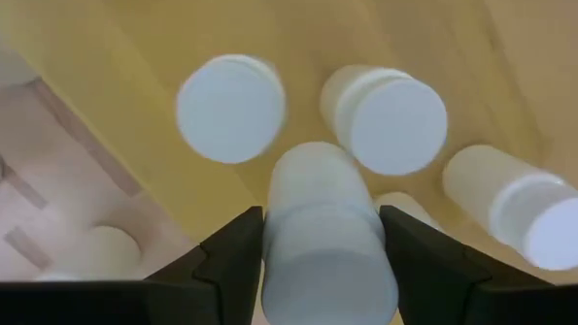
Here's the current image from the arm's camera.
[request] What distance is the bottle at (321, 229) from the camera at (inches)?
[reply] approx. 3.3 inches
[request] How far away does the spot at (503, 238) sit from the point where this was shot (inches)?
[reply] approx. 5.7 inches
[request] More than 3 inches between the camera and the spot at (308, 73)? Yes or no?
[reply] yes
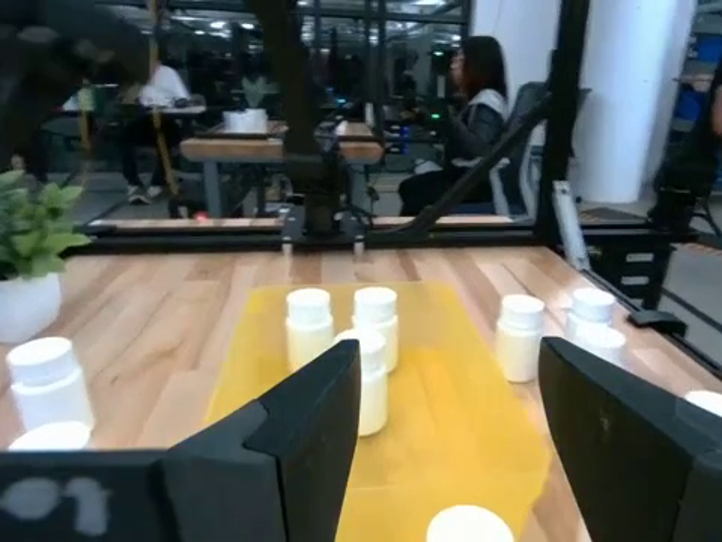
[request] What distance is the basket at (408, 438) from the camera at (inches)?
[reply] approx. 14.0 inches
[request] How far away does the spot at (605, 200) sit from the point where this was shot (inches)?
[reply] approx. 148.2 inches
[request] More than 2.5 inches between the camera and the spot at (35, 470)? Yes or no?
[reply] no
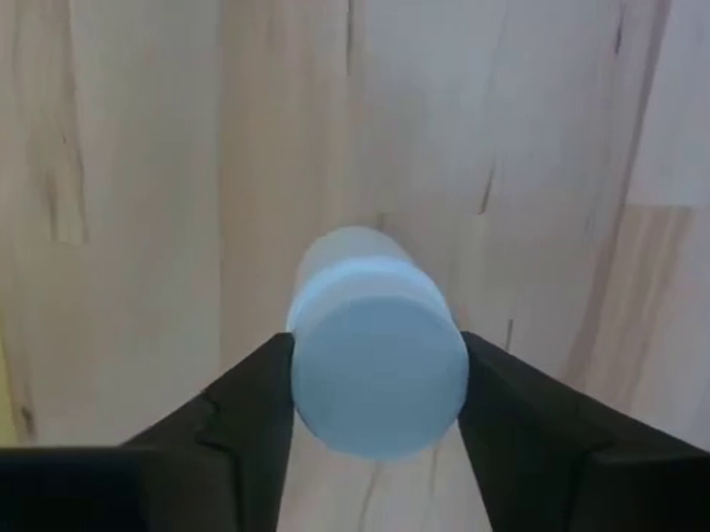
[request] What distance is the spot at (181, 411) from the camera at (inches)?
[reply] approx. 2.7 inches
[request] How far away does the pill bottle at (379, 362) sit from the point where this was shot (inches)?
[reply] approx. 3.7 inches
[request] More than 3 inches between the camera and the spot at (175, 216)? Yes or no?
[reply] yes
